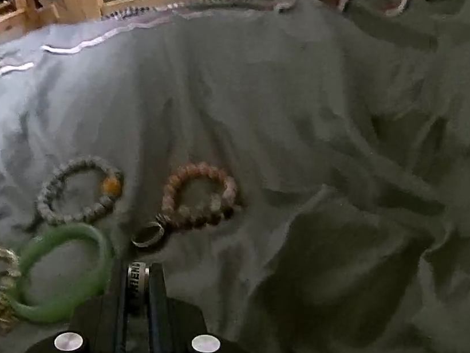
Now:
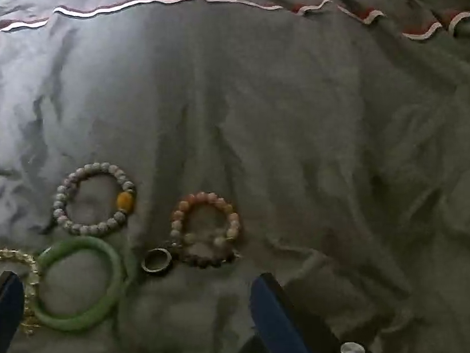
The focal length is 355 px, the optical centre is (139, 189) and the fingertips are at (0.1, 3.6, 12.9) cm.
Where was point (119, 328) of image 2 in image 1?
[107, 307]
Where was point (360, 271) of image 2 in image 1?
[377, 202]
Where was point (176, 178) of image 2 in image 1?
[164, 159]
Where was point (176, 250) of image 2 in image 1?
[168, 220]
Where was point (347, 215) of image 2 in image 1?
[351, 152]
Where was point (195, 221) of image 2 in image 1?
[188, 195]
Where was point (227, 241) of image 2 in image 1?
[224, 203]
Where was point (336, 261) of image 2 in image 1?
[348, 195]
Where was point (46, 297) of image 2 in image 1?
[27, 290]
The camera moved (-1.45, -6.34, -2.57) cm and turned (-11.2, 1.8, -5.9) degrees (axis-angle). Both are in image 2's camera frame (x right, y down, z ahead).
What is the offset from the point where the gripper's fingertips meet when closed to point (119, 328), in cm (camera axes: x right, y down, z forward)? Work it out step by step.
Same point in image 1: (107, 307)
Lens distortion: small
Without the rotation = (107, 307) rotated by (11.2, -1.8, 5.9) degrees = (89, 230)
Shift in y = 230 - 328 = -98 px
Pixels from centre = 230 - 189 = 41 px
Depth = (focal length * move down - pixels from centre * move ahead) / shift = (355 * (-6.34) - 41 * (-2.57)) / (-98) = (-2250.7 - (-105.37)) / (-98) = -2145.33 / (-98) = 21.9 cm
Right of the camera: about -1.3 cm
Down from the camera: about 9.0 cm
Offset = (right, down, depth) - fingertips = (-1.3, 9.0, 21.9) - (0.1, 3.6, 12.9) = (-1.4, 5.4, 9.0) cm
Between the fingers? no
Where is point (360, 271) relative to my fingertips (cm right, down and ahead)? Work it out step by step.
Same point in image 1: (377, 202)
Lens distortion: too large to triangulate
Depth by eye: about 18.5 cm
Right of the camera: about 13.8 cm
Down from the camera: about 5.1 cm
Offset = (right, down, depth) - fingertips = (13.8, 5.1, 18.5) - (0.1, 3.6, 12.9) = (13.7, 1.5, 5.6) cm
Between the fingers? no
